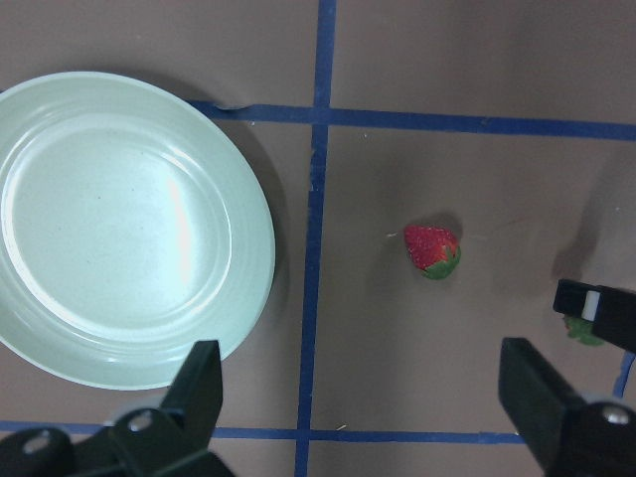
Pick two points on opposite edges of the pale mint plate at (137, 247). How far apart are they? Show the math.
Physical size ≈ 19.2 cm
Edge pixels: (137, 80), (137, 389)
Size in pixels = 389 − 80 = 309 px
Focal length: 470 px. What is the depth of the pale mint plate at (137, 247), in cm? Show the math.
Depth = focal length × physical size ÷ size in pixels = 470 × 19.2 ÷ 309 = 29.2 cm
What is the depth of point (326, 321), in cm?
32.3
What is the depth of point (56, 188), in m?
0.280
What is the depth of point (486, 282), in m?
0.318
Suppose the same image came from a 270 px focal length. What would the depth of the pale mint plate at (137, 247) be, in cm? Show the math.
Depth = focal length × physical size ÷ size in pixels = 270 × 19.2 ÷ 309 = 16.8 cm
